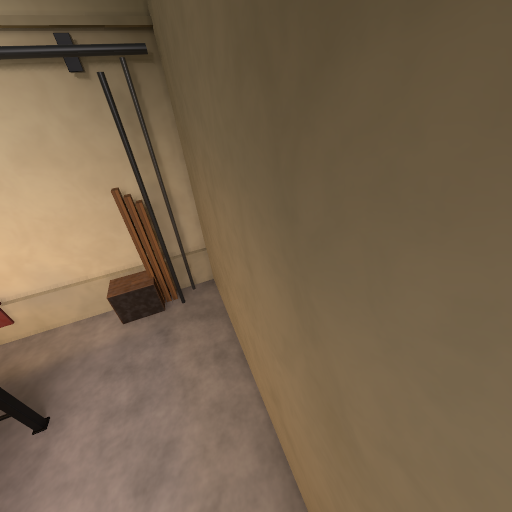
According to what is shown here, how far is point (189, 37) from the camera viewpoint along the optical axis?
93.0 centimetres

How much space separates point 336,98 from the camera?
12.42 inches

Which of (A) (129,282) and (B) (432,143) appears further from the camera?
(A) (129,282)

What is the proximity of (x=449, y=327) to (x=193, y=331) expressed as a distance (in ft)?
8.627

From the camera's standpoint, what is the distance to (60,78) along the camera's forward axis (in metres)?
1.834

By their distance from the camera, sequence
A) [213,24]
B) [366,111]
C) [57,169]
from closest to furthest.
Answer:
[366,111]
[213,24]
[57,169]

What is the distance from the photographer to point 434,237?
244mm

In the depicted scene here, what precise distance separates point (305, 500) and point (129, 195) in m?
2.725

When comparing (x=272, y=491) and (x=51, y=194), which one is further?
(x=51, y=194)

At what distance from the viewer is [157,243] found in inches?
101.75

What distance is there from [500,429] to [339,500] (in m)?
0.860

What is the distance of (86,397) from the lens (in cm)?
208.6

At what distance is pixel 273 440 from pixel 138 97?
3.070 meters

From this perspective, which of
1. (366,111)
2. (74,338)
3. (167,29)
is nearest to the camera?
(366,111)

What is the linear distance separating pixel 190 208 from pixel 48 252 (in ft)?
5.038

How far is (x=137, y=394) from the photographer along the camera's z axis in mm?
2072

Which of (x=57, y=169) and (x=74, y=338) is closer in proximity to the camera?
(x=57, y=169)

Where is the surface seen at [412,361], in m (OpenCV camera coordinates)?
(0.217, 0.147, 0.319)

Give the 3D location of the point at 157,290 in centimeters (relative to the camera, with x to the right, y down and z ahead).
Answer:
(-117.1, 41.0, 273.3)

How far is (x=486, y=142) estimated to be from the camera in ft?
0.608

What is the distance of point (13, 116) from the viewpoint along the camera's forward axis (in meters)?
1.841

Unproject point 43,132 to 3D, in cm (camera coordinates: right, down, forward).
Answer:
(-180.5, -104.9, 195.2)

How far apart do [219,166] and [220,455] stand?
1.963 meters
